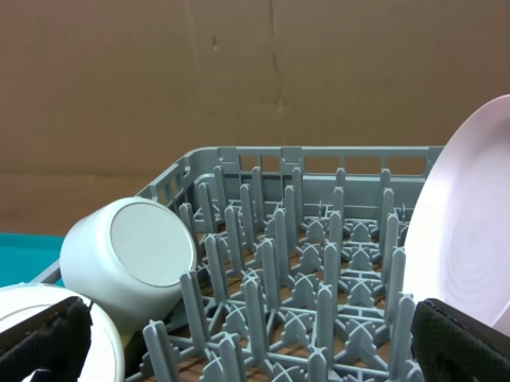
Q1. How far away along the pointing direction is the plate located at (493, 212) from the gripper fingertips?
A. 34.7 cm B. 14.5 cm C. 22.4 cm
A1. B.

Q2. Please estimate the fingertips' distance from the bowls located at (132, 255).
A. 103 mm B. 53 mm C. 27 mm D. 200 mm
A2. D.

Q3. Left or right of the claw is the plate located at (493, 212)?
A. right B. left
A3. A.

